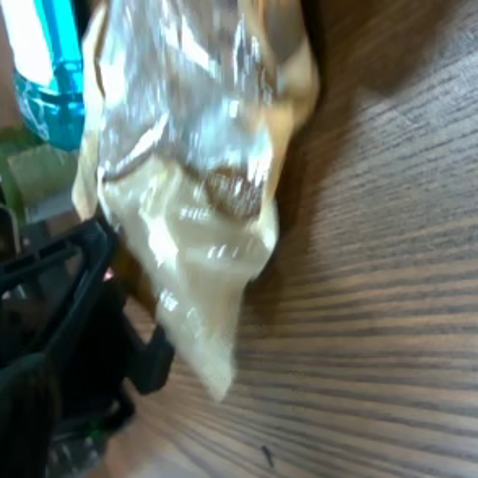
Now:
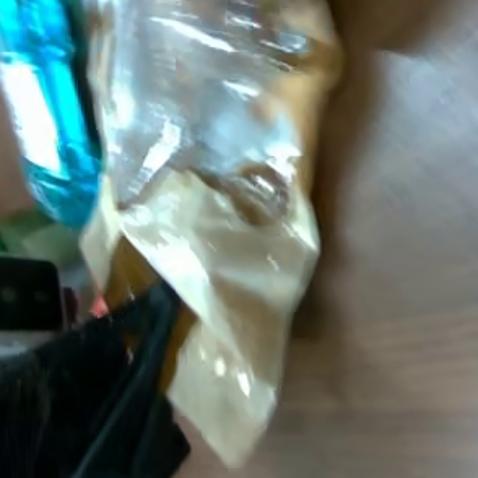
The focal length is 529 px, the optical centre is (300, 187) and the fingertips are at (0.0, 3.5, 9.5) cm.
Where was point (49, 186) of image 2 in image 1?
[40, 103]
